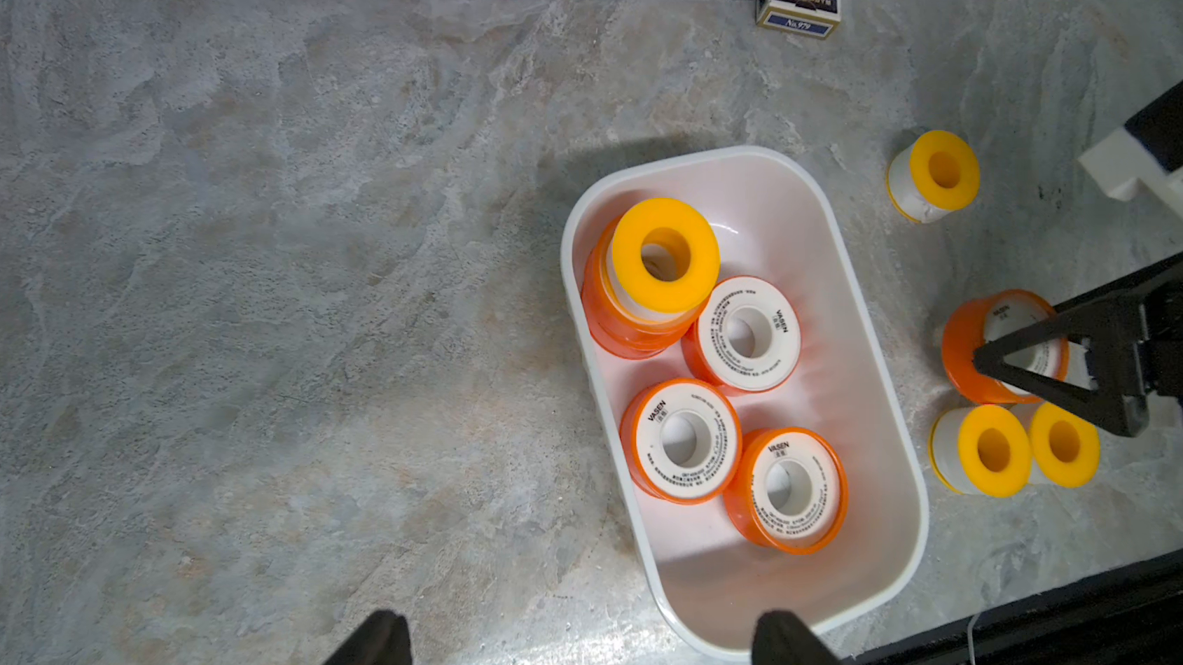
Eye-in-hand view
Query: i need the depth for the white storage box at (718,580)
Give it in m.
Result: The depth is 0.28 m.
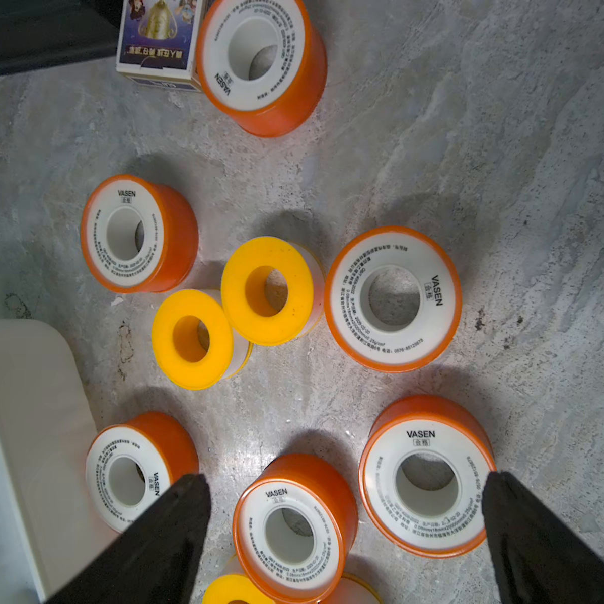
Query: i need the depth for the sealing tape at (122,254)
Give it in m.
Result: The depth is 0.22 m.
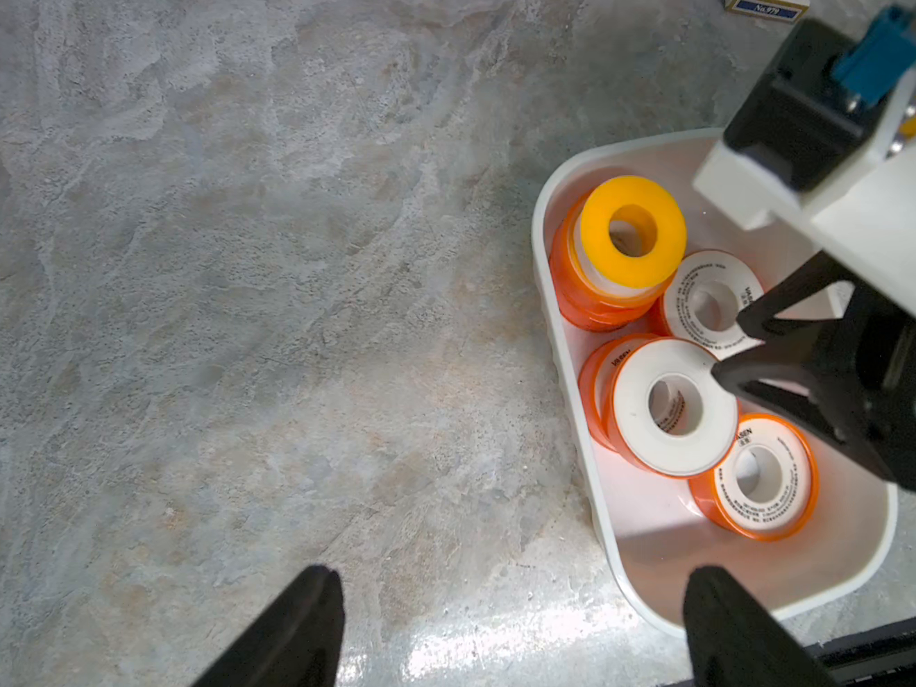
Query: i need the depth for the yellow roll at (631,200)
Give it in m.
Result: The depth is 0.25 m.
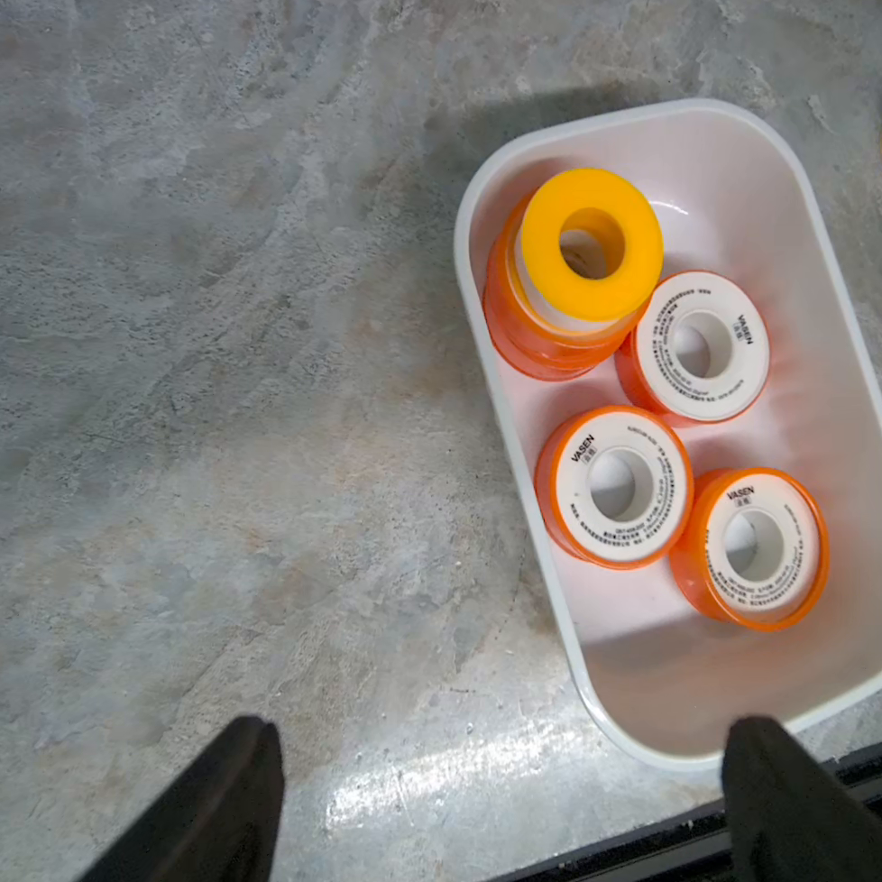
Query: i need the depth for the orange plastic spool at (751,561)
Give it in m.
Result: The depth is 0.31 m.
